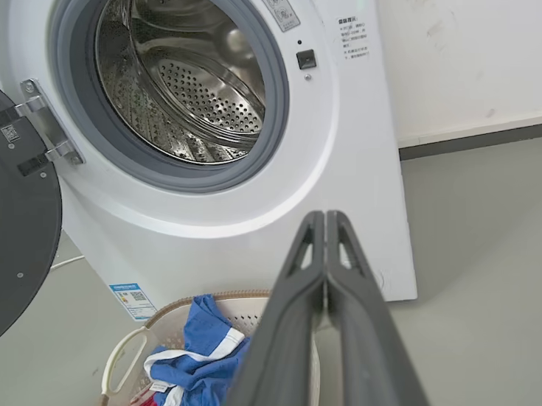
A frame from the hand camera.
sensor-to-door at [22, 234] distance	577 mm
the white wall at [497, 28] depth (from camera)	862 mm
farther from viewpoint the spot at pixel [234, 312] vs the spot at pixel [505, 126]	the spot at pixel [505, 126]
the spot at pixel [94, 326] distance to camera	932 mm
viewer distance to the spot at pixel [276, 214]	595 mm
